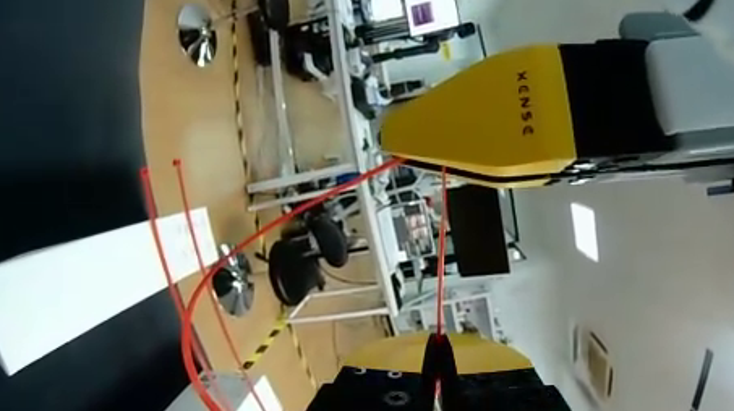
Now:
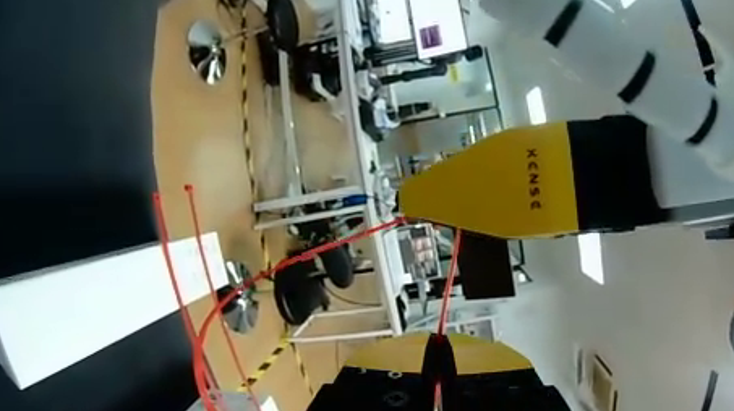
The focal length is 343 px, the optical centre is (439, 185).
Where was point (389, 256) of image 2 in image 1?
[383, 233]
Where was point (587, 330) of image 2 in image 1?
[582, 308]
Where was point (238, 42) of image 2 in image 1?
[229, 24]
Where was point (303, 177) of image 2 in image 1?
[297, 157]
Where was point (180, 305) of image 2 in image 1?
[169, 282]
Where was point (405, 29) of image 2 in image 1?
[397, 7]
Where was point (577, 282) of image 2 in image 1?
[572, 258]
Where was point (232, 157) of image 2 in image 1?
[225, 139]
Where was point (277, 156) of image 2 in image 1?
[270, 136]
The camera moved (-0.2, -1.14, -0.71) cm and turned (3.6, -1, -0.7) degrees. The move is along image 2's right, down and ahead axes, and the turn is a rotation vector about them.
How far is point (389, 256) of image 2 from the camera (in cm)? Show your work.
Same point in image 1: (383, 233)
Lens distortion: small
With the camera's turn undone = (383, 233) rotated by (-3.6, 1, 0.7) degrees = (388, 254)
Disparity in y = 254 - 256 = -2 px, too small to triangulate
Estimated depth ~ 192.7 cm
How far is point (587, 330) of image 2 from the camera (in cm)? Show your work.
Same point in image 1: (582, 308)
Lens distortion: too large to triangulate
Estimated depth ~ 375.3 cm
